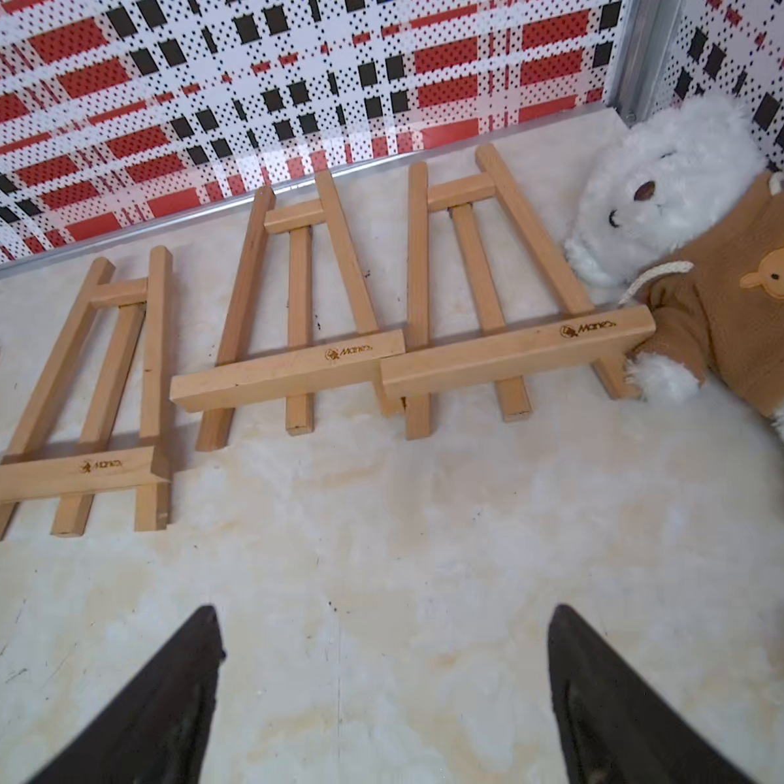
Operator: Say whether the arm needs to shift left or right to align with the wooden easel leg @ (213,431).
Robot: Left, I think.
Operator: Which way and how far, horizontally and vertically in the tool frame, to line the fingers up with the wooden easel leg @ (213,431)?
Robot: Move the gripper 5 inches left and 4 inches down.
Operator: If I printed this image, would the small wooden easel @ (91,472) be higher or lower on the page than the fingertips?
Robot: The small wooden easel @ (91,472) is higher in the image.
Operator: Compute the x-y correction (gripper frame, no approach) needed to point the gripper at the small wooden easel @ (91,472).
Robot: Shift 8 inches left and 4 inches down.
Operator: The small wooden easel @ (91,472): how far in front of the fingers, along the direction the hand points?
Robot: 8 inches.
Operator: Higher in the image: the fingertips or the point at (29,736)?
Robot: The fingertips are higher in the image.
